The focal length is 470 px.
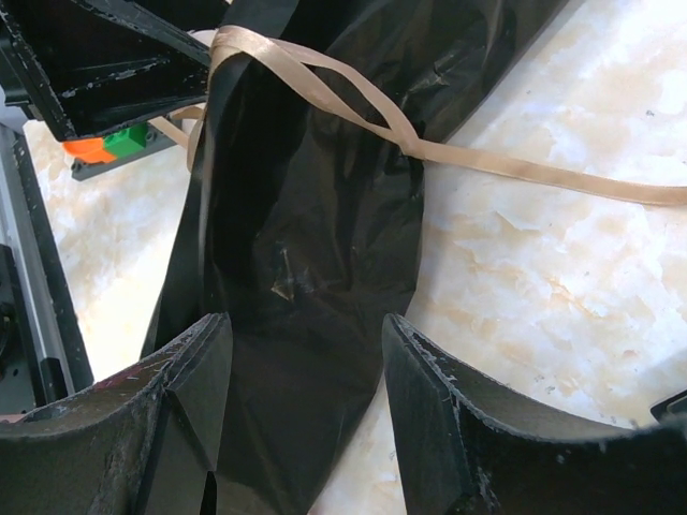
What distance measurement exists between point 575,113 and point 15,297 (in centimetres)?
47.5

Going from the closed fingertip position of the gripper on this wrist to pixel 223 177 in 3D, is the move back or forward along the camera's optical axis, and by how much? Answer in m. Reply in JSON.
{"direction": "forward", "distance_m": 0.042}

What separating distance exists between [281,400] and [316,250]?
7.4 centimetres

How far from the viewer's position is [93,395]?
0.264ft

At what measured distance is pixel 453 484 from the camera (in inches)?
3.06

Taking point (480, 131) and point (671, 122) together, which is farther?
point (480, 131)

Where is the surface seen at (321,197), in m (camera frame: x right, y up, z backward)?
(-0.011, 0.029, -0.228)

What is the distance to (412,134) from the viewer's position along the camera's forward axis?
0.251 meters

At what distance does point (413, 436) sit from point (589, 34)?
27.9 cm

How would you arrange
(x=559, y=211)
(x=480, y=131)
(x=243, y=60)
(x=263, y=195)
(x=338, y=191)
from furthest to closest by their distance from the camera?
1. (x=480, y=131)
2. (x=559, y=211)
3. (x=338, y=191)
4. (x=263, y=195)
5. (x=243, y=60)

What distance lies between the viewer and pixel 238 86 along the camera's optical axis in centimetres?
18.5

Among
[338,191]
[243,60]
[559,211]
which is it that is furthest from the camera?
[559,211]

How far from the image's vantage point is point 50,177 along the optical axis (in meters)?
0.463

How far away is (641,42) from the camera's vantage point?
0.270 meters

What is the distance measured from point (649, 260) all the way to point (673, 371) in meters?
0.054

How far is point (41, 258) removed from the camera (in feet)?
1.422

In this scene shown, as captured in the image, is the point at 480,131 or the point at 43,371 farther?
the point at 43,371

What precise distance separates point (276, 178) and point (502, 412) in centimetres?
16.1

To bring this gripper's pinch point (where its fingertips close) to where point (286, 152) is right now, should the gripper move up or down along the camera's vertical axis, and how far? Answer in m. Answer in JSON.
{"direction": "up", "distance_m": 0.070}

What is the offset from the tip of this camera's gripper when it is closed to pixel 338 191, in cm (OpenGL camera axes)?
(1.0, 5.5, -8.6)

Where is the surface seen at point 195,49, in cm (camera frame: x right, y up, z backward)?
(-6.5, 9.1, -19.9)

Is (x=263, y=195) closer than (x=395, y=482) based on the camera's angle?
Yes

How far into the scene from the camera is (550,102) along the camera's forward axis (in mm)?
280

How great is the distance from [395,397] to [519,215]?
0.172 m

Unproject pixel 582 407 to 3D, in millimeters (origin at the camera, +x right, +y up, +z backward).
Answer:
(114, -72, -227)

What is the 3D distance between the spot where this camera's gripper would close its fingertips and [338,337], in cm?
9.0

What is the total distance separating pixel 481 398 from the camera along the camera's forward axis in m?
0.083
